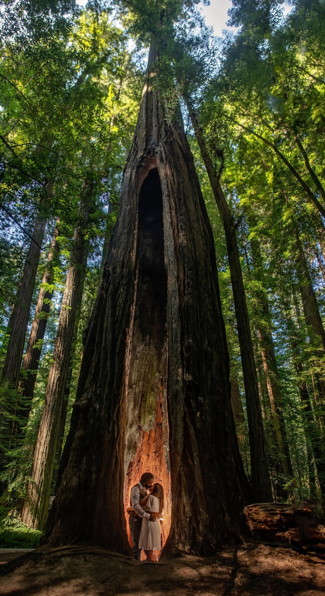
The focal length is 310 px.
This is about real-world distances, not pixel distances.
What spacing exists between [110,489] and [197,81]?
7.25 meters

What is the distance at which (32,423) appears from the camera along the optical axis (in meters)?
8.61

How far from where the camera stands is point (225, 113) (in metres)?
7.32

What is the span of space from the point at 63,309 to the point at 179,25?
856 cm

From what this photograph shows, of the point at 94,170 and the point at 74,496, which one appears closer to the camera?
the point at 74,496

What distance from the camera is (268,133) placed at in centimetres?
873

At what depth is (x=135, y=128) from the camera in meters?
6.27

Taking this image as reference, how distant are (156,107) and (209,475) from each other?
6325 mm

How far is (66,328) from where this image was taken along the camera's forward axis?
26.3 ft

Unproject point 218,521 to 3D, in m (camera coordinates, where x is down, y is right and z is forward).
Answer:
(1.95, 0.49, 2.68)

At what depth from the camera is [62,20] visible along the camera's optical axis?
6234 millimetres

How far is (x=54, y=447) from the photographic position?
23.1 feet

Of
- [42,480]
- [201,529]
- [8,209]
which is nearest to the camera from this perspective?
[201,529]

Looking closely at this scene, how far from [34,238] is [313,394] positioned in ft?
39.8

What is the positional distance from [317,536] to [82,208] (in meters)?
7.26

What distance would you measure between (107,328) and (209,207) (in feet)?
31.5

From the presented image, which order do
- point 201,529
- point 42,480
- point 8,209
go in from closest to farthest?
point 201,529 < point 8,209 < point 42,480

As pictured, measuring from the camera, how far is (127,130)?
10648 mm

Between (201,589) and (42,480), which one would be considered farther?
(42,480)

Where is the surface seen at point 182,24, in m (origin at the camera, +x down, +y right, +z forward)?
(-7.76, 0.56, 9.03)

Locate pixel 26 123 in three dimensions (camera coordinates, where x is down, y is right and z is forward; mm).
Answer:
(-3858, -3020, 7015)

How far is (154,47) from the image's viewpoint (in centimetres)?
751

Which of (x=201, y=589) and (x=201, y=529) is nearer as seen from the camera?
(x=201, y=589)
